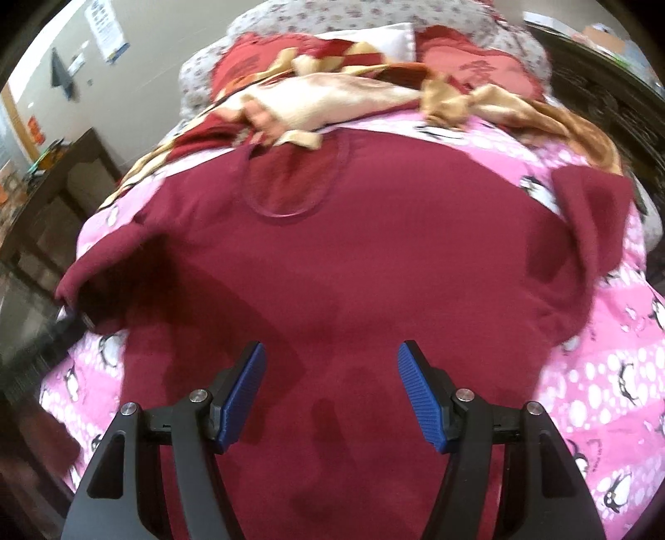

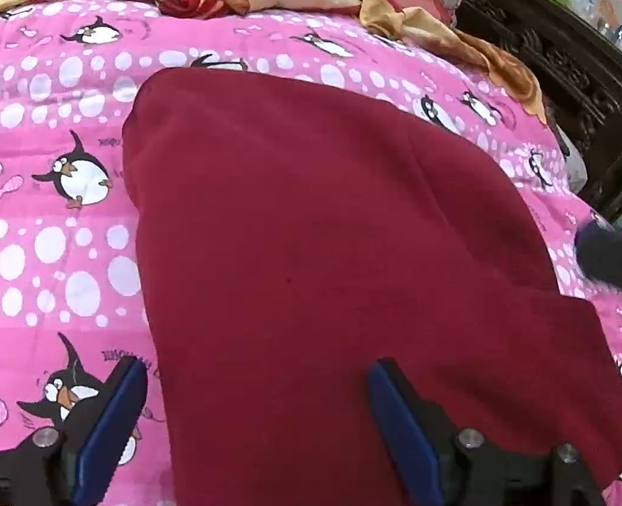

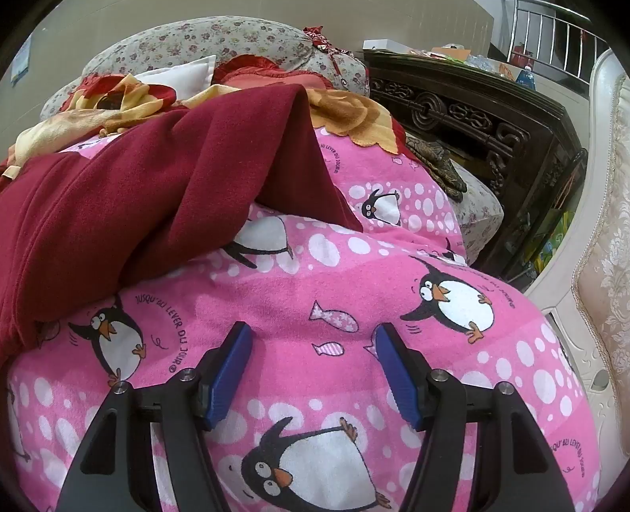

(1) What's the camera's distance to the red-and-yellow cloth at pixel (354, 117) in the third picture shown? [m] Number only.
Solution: 0.272
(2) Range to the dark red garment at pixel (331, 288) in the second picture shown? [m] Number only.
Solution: 0.120
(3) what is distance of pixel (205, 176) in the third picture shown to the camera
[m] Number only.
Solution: 0.105
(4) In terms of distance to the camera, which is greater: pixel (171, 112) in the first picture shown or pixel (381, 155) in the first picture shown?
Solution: pixel (171, 112) in the first picture shown
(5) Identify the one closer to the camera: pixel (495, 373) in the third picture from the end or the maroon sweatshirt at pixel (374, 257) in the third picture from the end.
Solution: pixel (495, 373) in the third picture from the end
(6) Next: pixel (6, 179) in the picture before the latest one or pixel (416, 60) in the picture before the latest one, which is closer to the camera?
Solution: pixel (6, 179) in the picture before the latest one
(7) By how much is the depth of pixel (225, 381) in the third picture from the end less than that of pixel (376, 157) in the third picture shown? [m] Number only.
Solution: 0.192
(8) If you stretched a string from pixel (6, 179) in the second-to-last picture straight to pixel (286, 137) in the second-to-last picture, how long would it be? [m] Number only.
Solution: 0.175
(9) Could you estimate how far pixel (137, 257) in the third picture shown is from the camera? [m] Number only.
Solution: 0.102
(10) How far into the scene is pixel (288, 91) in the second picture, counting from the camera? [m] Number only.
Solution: 0.177
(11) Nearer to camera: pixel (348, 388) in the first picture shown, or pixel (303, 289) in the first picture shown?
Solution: pixel (348, 388) in the first picture shown
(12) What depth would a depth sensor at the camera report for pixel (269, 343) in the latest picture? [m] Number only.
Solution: 0.108
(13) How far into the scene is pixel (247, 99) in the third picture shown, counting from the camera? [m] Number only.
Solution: 0.114
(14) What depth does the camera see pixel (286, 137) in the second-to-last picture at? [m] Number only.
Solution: 0.155
